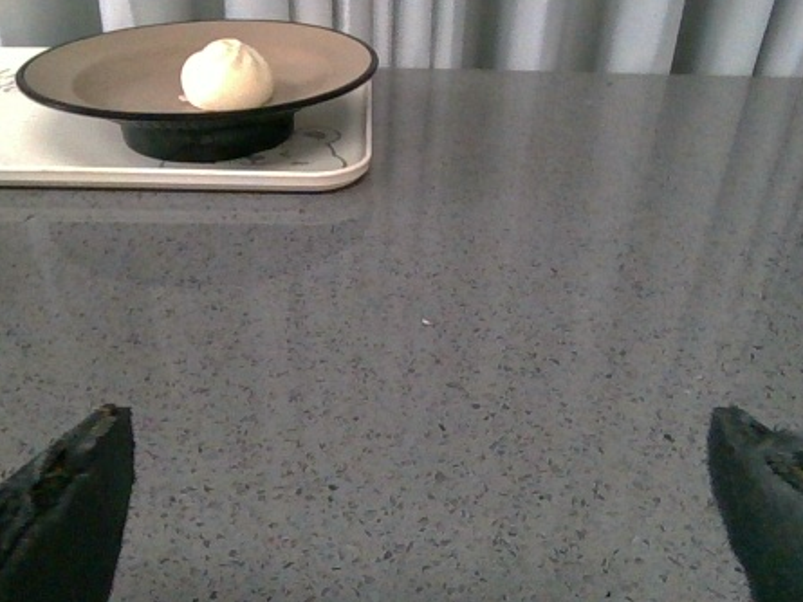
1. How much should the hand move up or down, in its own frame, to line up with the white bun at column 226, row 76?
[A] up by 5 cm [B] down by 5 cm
[B]
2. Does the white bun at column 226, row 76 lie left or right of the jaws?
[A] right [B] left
[B]
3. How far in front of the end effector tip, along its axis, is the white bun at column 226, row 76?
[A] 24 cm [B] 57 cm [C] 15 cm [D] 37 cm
[D]
